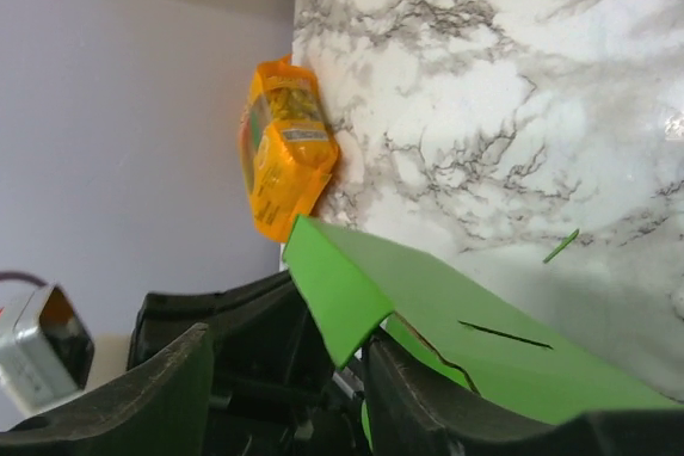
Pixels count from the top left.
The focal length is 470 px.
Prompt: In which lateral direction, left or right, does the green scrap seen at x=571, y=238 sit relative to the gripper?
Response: Right, that's it.

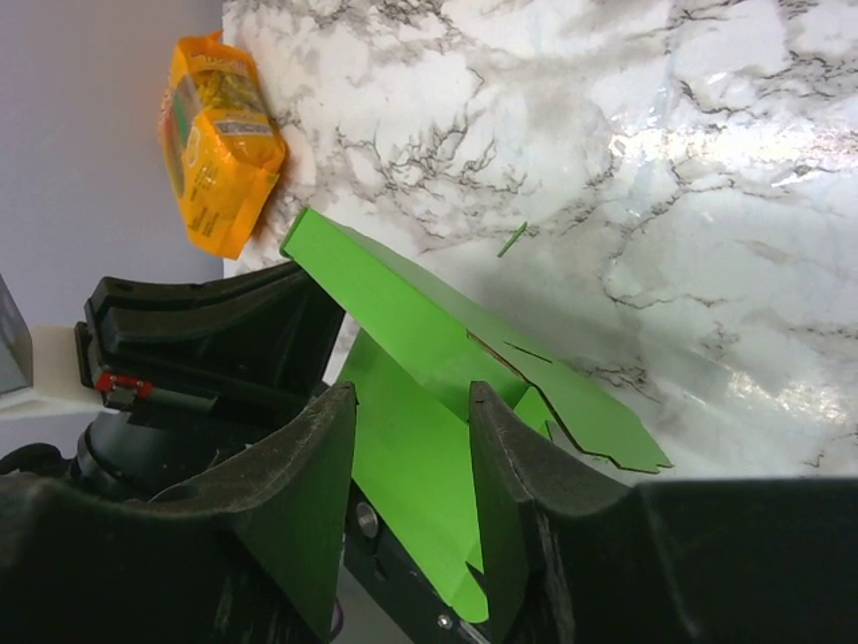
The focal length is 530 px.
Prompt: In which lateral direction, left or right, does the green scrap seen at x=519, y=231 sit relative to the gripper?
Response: Right, that's it.

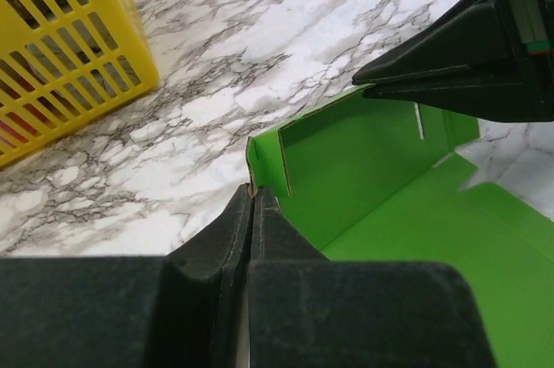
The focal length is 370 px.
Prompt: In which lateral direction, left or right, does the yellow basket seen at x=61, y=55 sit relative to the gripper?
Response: Left, that's it.

